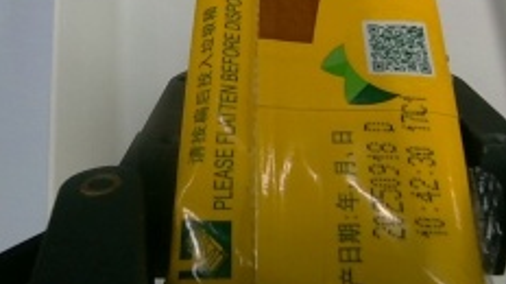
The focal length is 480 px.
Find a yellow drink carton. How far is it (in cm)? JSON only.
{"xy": [319, 145], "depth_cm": 7.5}
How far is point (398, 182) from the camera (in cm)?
7.3
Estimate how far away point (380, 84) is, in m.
0.079
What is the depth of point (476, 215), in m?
0.075
